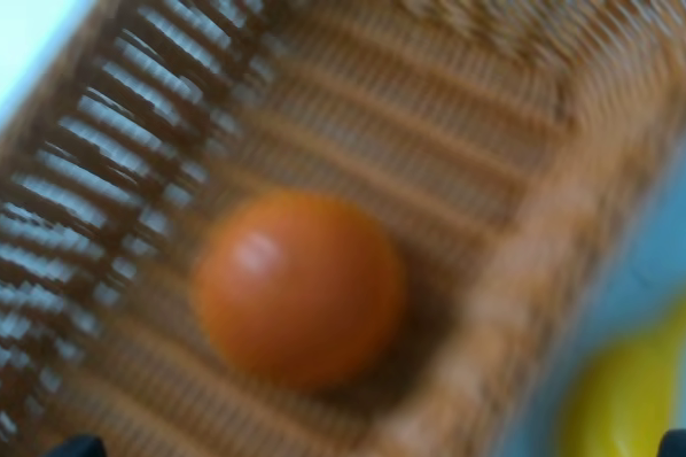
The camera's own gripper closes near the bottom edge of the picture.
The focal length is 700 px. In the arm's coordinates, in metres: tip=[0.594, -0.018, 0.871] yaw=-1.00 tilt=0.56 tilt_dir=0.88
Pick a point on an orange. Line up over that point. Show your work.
Orange: pixel (296, 288)
Spot straight below the gripper: (422, 410)
Gap right in the image ≈ -0.037 m
Gap up in the image ≈ 0.039 m
Image right, in the arm's axes = (cos(yaw), sin(yaw)) = (cos(-1.00), sin(-1.00)) = (0.540, -0.841)
Image up, in the arm's axes = (-sin(yaw), cos(yaw)) = (0.841, 0.540)
Move = gap right × image right + gap up × image up = -0.037 × (0.540, -0.841) + 0.039 × (0.841, 0.540) = (0.013, 0.052) m
New position = tip + move = (0.594, -0.018) + (0.013, 0.052) = (0.607, 0.034) m
Length of the move = √(0.013² + 0.052²) = 0.054 m
Lined up before moving (within 0.02 m)? 0.054 ≥ 0.02, so no
